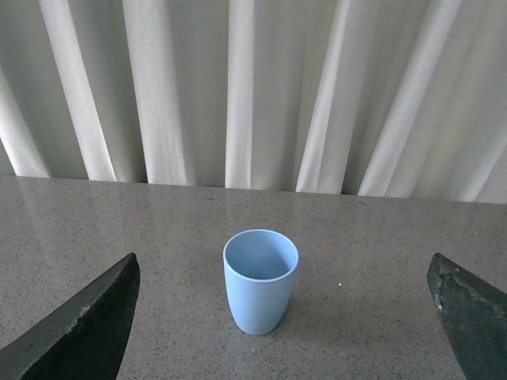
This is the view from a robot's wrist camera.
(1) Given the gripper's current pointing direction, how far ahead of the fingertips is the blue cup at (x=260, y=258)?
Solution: About 23.9 centimeters
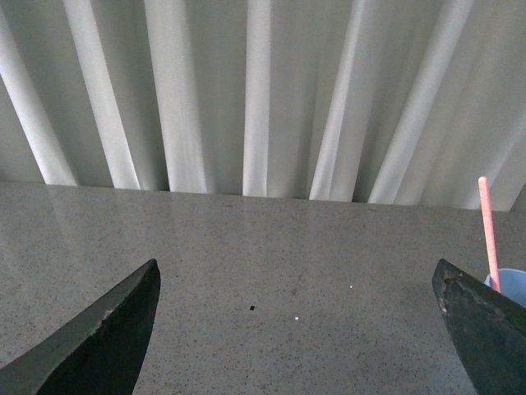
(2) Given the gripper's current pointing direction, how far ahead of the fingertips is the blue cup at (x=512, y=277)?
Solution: About 19.1 centimeters
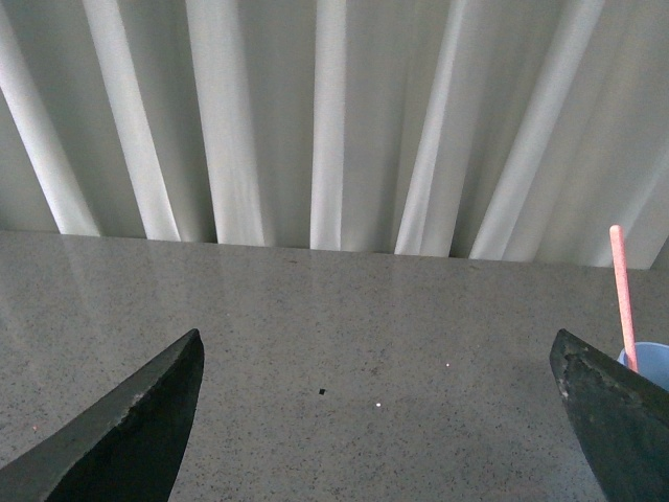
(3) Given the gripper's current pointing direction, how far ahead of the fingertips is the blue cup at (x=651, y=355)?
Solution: About 19.0 centimeters
